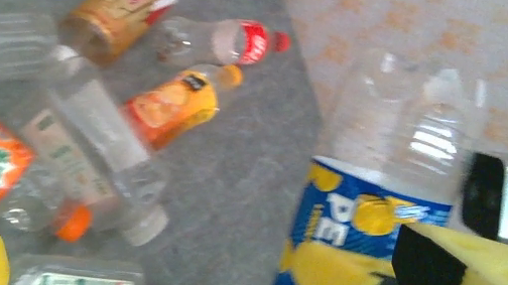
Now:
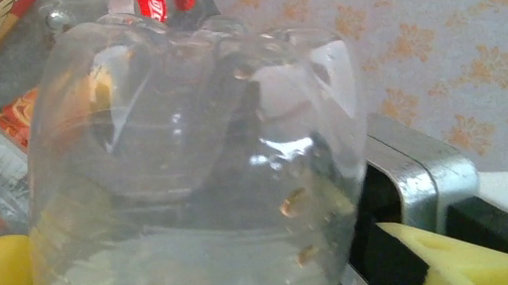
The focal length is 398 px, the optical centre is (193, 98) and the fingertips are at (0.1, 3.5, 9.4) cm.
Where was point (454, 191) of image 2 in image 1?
out of view
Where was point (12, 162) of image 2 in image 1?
[136, 150]
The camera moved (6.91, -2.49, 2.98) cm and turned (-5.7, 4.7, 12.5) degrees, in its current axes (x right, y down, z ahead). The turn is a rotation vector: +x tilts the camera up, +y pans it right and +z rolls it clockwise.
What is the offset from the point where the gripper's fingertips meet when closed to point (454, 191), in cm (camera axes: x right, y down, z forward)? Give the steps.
In image 1: out of view, so can't triangulate
Estimated depth ≈ 9.2 cm
Right of the camera = (x - centre x) * depth / focal length = (454 - 193) * 9.2 / 398 = 6.0 cm
Down from the camera = (y - centre y) * depth / focal length = (191 - 98) * 9.2 / 398 = 2.1 cm
From the fingertips = (right, down, depth) - fingertips = (6.0, 2.1, 9.2) - (0.1, 3.5, 9.4) = (5.9, -1.4, -0.2) cm
Between the fingers? no
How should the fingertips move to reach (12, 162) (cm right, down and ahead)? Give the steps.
In image 1: (136, 150)
Lens distortion: small
Corrected for the turn = (136, 150) rotated by (5.7, -4.7, -12.5) degrees = (112, 126)
Parallax in x = 112 - 12 = 100 px
Pixels from centre = 112 - 193 = -81 px
Depth = (focal length * move right - pixels from centre * move ahead) / parallax = (398 * 6.91 - (-81) * 2.98) / 100 = (2750.18 - (-241.38)) / 100 = 2991.56 / 100 = 29.9 cm
Right of the camera = (x - centre x) * depth / focal length = (12 - 193) * 29.9 / 398 = -13.6 cm
Down from the camera = (y - centre y) * depth / focal length = (162 - 98) * 29.9 / 398 = 4.8 cm
From the fingertips = (right, down, depth) - fingertips = (-13.6, 4.8, 29.9) - (0.1, 3.5, 9.4) = (-13.7, 1.3, 20.5) cm
Between the fingers? no
